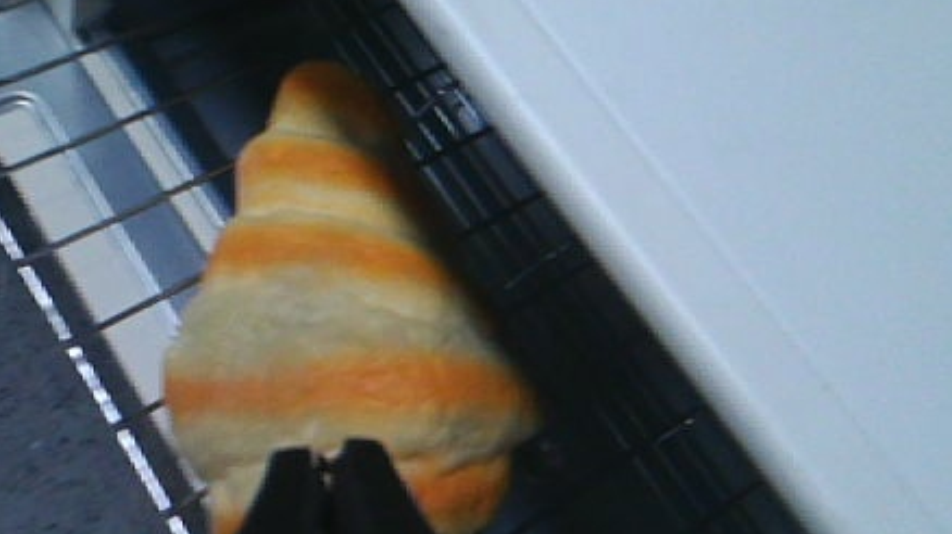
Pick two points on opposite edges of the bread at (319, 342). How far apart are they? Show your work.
Actual size ≈ 6.6 cm
Opposite edges: (172, 417), (452, 276)
Size in the image = √((452 - 172)² + (417 - 276)²) = 313 px
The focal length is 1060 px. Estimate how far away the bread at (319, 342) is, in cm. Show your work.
Depth = focal length × actual size / size in the image = 1060 × 6.6 / 313 = 22.4 cm
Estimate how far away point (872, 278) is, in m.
0.143
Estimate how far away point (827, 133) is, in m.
0.151
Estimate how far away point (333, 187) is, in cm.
22.5
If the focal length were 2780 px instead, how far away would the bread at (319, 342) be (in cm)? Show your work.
Depth = focal length × actual size / size in the image = 2780 × 6.6 / 313 = 58.6 cm
